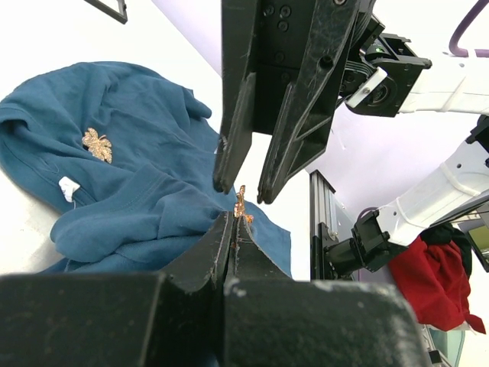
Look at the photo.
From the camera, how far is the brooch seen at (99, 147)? 32.5cm
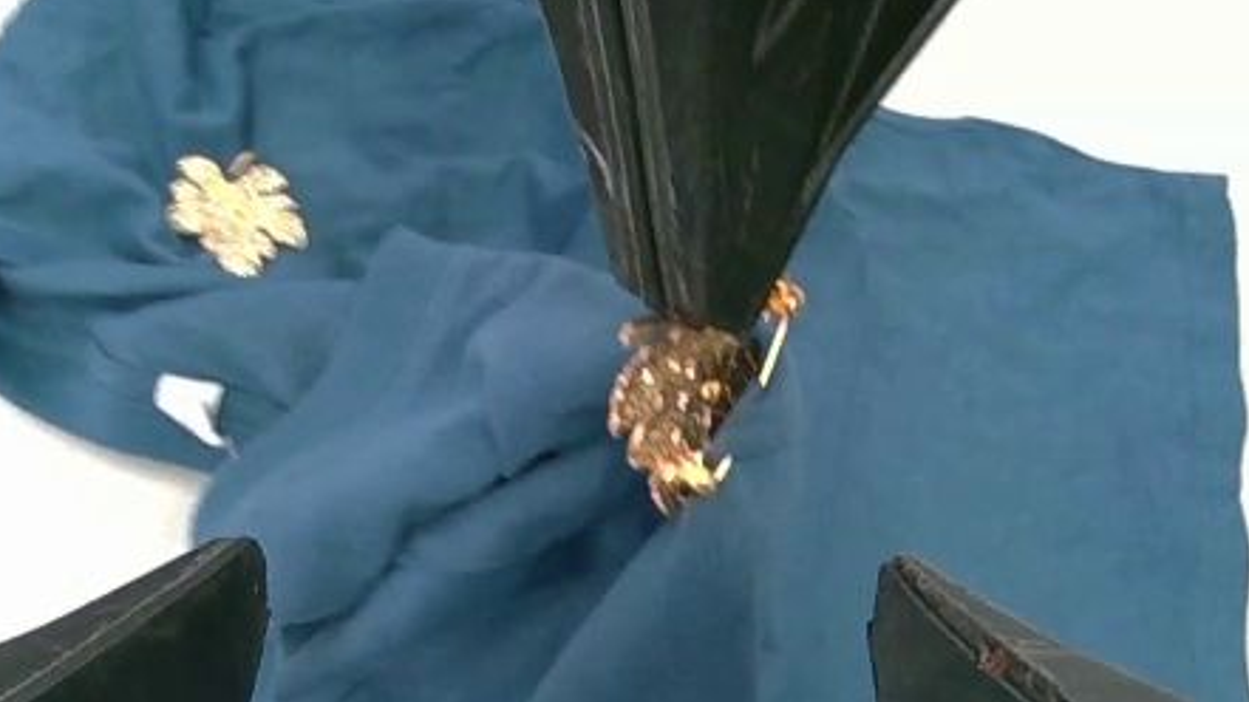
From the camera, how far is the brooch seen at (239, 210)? 33.8cm
